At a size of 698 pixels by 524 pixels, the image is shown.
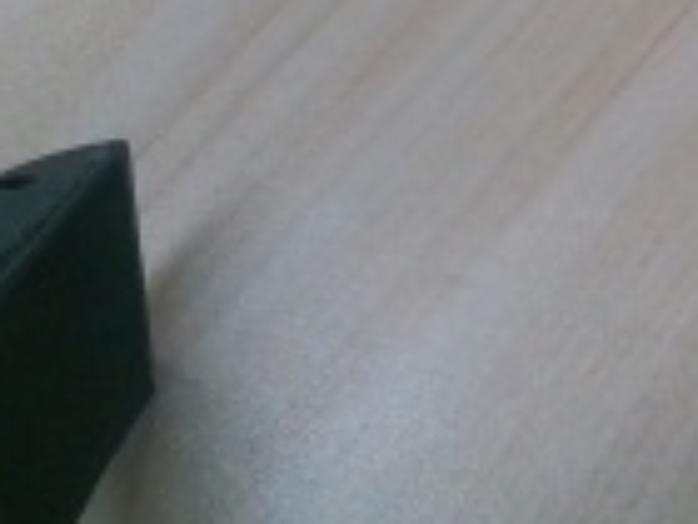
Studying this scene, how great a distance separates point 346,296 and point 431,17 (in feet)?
0.111

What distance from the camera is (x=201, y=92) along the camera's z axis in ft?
0.385

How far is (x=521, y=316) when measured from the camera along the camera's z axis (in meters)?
0.105

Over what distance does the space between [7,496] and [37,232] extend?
0.018m

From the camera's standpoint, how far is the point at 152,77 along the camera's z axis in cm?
11.9

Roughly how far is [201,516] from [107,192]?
1.26 inches

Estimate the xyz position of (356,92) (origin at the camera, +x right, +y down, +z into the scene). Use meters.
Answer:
(0.001, -0.018, 0.116)

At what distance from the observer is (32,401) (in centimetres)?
7.7

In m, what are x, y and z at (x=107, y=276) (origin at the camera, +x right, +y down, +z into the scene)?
(-0.018, 0.001, 0.086)

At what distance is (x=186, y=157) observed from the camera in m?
0.115

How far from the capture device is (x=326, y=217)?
11.1 centimetres

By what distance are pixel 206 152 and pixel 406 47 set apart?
2.4cm

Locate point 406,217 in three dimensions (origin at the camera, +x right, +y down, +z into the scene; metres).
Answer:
(0.006, -0.005, 0.110)

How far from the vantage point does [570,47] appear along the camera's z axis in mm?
115

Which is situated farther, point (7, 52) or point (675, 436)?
point (7, 52)

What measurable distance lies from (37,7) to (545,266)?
2.53 inches

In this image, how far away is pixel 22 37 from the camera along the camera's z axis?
122 millimetres

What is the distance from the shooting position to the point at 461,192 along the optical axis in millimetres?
110

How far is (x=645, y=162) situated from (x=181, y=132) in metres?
0.049
